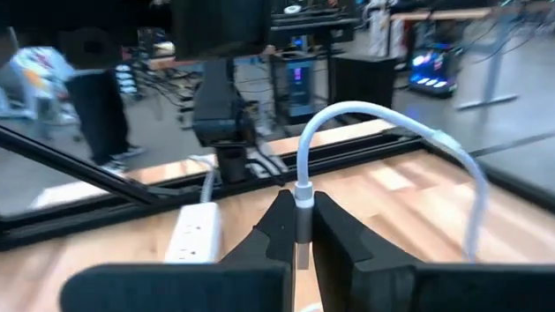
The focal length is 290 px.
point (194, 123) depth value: 41.9 centimeters
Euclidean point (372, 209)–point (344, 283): 37.0 centimeters
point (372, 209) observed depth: 41.1 centimeters
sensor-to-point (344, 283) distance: 6.4 centimeters
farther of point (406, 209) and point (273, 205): point (406, 209)
